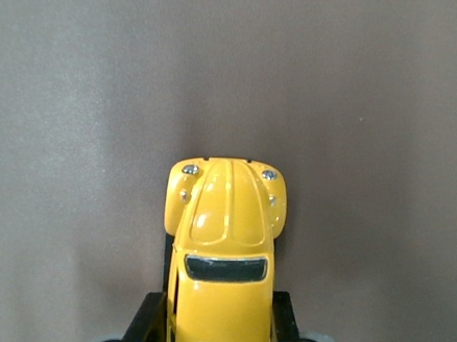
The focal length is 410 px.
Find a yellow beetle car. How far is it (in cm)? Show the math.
Position in the image: (225, 203)
Edges: (168, 281), (273, 285)
Span in pixels = √((273 − 168)² + (285 − 281)²) = 105 px
Real span ≈ 3.8 cm
Depth = focal length × real span ÷ span in pixels = 410 × 3.8 ÷ 105 = 14.8 cm
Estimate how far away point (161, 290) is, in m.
0.174
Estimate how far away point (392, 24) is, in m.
0.182
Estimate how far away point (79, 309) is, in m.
0.170
